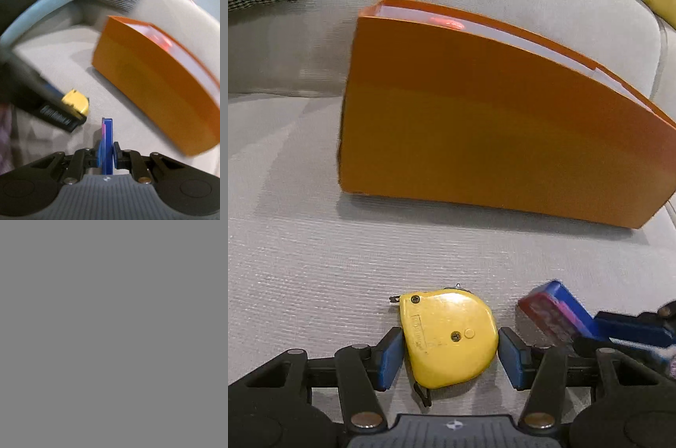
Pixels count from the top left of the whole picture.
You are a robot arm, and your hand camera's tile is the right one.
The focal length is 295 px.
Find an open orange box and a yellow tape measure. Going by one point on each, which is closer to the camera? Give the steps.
Open orange box: pixel (492, 130), depth ≈ 16.5 cm
Yellow tape measure: pixel (448, 339), depth ≈ 13.7 cm
Compare the depths: 13.7 < 16.5
Closer: yellow tape measure
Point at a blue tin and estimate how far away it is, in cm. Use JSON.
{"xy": [552, 316], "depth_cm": 16.4}
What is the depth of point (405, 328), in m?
0.137
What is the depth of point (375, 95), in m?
0.137
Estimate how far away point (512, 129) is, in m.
0.166
